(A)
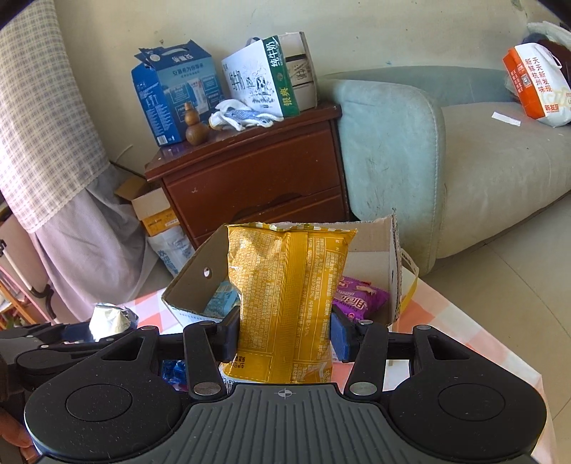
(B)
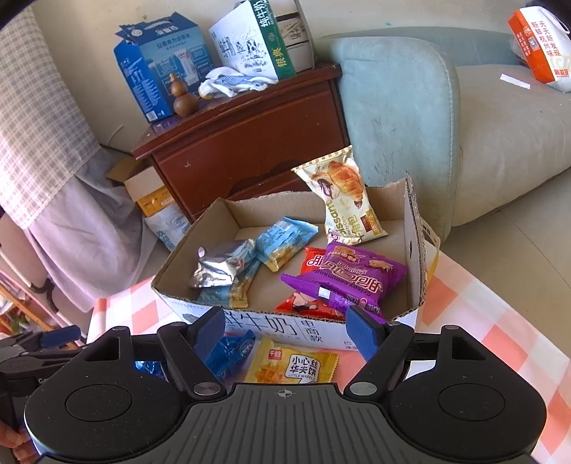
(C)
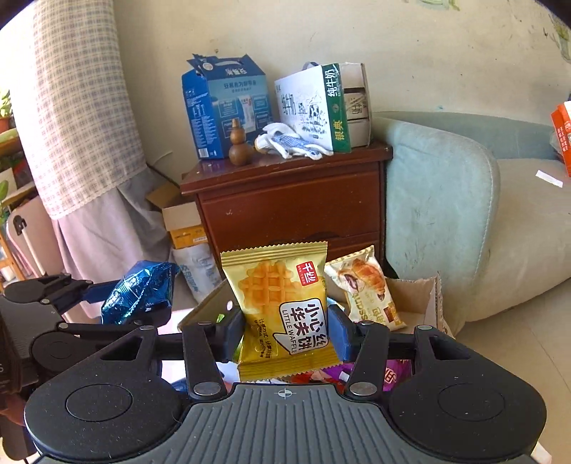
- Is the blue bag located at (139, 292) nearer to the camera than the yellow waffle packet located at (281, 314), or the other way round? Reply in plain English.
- It's the yellow waffle packet.
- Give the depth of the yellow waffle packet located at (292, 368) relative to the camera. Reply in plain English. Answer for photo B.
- About 23.9 cm.
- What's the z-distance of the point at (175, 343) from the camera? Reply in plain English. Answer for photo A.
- The camera is 8.3 cm from the point at (175, 343).
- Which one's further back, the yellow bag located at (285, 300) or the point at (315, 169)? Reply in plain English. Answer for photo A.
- That would be the point at (315, 169).
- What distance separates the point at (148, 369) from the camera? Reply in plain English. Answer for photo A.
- 6.0 cm or so.
